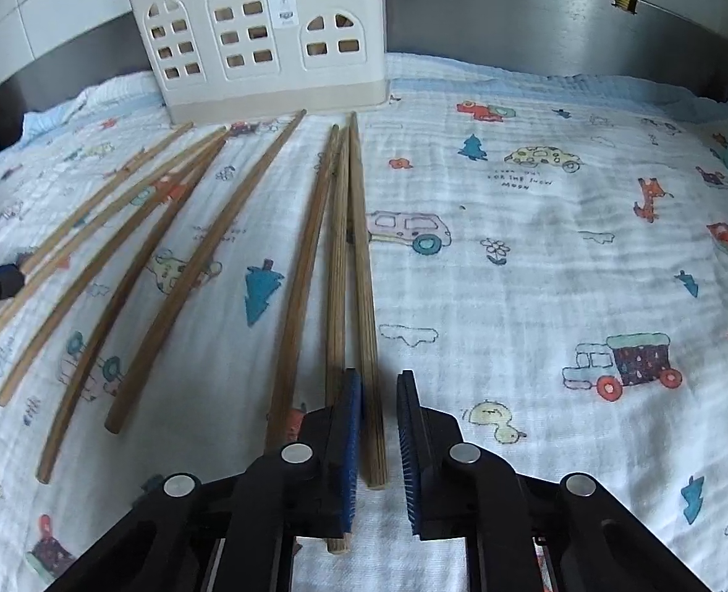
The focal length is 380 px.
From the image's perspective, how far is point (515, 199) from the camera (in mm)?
185

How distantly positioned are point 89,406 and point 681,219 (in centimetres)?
33.0

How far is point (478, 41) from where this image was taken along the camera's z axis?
30.1cm

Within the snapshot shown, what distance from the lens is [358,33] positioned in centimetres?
21.2

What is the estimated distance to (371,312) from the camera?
0.486ft

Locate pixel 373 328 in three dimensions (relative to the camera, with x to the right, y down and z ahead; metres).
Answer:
(0.004, 0.012, 0.144)

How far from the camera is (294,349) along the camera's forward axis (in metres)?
0.139

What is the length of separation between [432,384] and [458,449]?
0.052 m

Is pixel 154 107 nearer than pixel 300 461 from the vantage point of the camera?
No

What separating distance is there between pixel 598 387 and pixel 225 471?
0.137 meters

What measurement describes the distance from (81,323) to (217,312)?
0.084 meters

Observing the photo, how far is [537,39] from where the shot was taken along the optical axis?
0.936 ft

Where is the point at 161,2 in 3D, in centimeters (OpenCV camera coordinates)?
(-14.8, -20.8, 18.3)

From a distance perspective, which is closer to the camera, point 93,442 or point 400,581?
point 400,581

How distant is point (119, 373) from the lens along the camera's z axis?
138 mm

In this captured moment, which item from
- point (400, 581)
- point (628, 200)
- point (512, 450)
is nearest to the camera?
point (400, 581)

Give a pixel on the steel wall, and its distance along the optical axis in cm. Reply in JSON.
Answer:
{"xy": [530, 13], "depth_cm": 26.5}

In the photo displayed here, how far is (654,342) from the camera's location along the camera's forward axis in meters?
0.127
